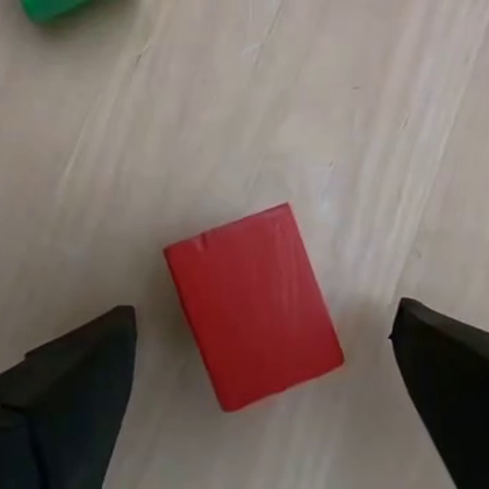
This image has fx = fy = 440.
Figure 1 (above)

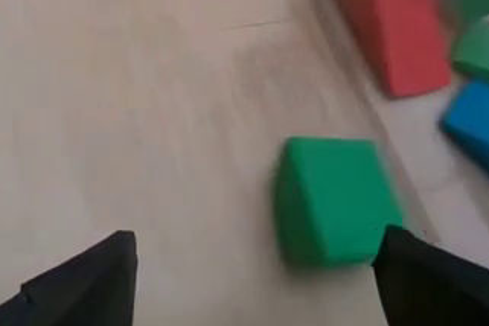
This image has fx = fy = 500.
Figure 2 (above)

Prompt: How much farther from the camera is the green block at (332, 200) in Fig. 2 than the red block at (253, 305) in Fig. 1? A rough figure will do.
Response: 41 mm.

